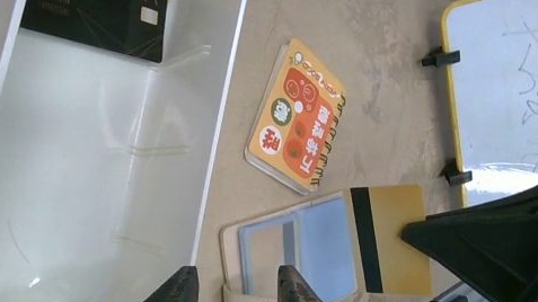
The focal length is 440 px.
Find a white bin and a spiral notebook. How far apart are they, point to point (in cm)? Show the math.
White bin: at (69, 202), depth ≈ 24.8 cm
Spiral notebook: at (290, 145), depth ≈ 35.5 cm
Gap across the image ≈ 14.0 cm
Depth gap = 35.5 - 24.8 = 10.7 cm
Total distance = sqrt(gap across the image^2 + depth gap^2) = sqrt(14.0^2 + 10.7^2) = 17.6 cm
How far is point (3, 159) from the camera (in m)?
0.223
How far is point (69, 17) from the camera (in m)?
0.234
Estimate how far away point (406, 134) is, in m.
0.502
